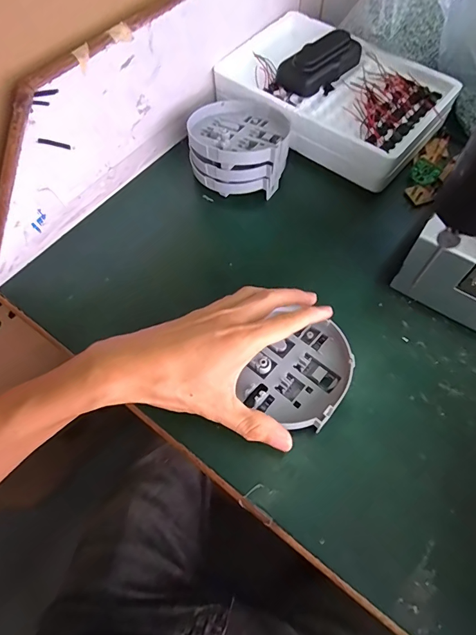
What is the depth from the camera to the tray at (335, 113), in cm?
44.6
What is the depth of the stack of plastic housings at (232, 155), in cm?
41.7
